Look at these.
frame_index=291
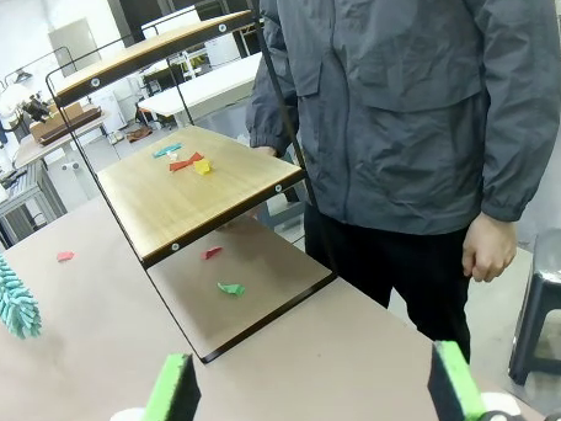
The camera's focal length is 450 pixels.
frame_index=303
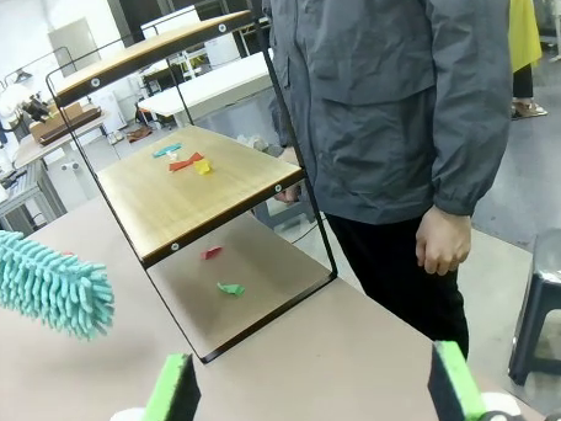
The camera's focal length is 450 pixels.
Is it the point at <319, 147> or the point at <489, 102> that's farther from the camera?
The point at <319, 147>

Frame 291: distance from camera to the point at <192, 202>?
19.9 in

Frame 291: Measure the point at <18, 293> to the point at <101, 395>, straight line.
8.1 in

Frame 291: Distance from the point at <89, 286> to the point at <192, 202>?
14.9 in

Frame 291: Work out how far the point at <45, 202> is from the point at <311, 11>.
94.8 in

